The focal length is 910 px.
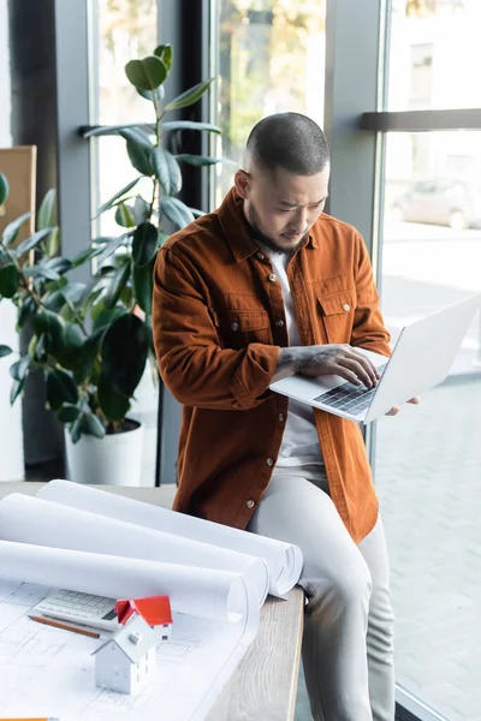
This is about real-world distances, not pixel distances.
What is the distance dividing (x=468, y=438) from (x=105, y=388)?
3.95 ft

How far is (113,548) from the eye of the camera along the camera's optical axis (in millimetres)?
1315

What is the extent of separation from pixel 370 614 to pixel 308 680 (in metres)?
0.19

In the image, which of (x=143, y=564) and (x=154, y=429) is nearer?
(x=143, y=564)

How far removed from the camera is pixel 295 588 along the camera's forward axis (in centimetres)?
141

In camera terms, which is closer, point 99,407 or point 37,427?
point 99,407

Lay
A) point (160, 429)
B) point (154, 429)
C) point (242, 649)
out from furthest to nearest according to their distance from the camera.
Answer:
point (154, 429), point (160, 429), point (242, 649)

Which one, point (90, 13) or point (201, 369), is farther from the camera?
point (90, 13)

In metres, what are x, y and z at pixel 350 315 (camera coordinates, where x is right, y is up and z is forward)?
(0.21, 0.08, 1.71)

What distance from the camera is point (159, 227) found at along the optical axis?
2.72 metres

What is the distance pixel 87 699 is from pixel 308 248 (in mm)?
933

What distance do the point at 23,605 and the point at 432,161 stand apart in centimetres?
135

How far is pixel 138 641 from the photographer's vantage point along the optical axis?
1.05 m

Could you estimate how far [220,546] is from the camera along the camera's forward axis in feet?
4.48

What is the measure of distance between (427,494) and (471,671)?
1.40ft

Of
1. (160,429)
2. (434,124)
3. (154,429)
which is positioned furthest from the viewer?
(154,429)

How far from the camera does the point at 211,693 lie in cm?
106

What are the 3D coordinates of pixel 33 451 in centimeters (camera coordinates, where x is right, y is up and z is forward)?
(-91, -40, 398)

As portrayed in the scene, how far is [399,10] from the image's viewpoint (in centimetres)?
210

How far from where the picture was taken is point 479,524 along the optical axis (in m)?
2.11

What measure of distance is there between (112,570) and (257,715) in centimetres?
29

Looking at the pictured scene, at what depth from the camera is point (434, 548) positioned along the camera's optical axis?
89.4 inches

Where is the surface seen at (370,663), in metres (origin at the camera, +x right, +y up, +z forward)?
(0.23, -0.55, 1.63)
